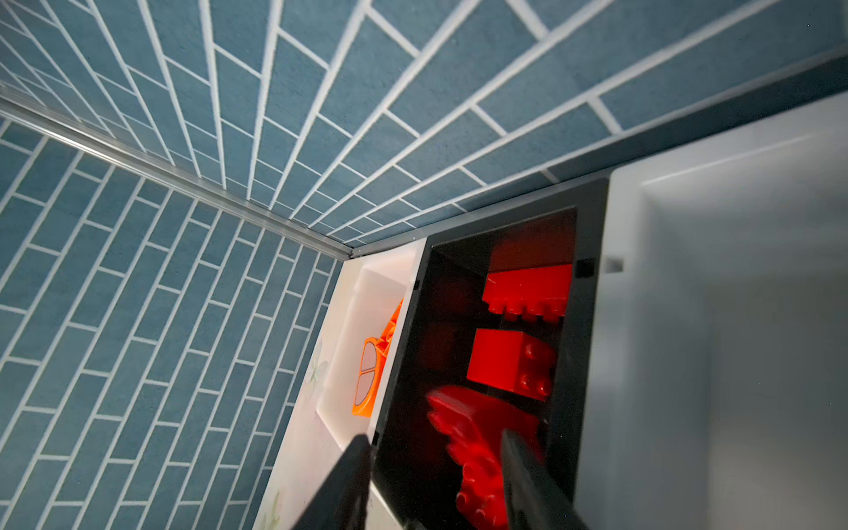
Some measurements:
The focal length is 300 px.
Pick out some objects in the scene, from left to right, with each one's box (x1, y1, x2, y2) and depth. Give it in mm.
white plastic bin: [317, 240, 425, 448]; 304 mm
orange scissors: [352, 299, 403, 417]; 265 mm
black plastic bin: [372, 178, 608, 529]; 181 mm
red toy brick: [467, 329, 556, 401]; 169 mm
red toy brick: [483, 264, 572, 323]; 179 mm
white plastic bin: [575, 94, 848, 530]; 121 mm

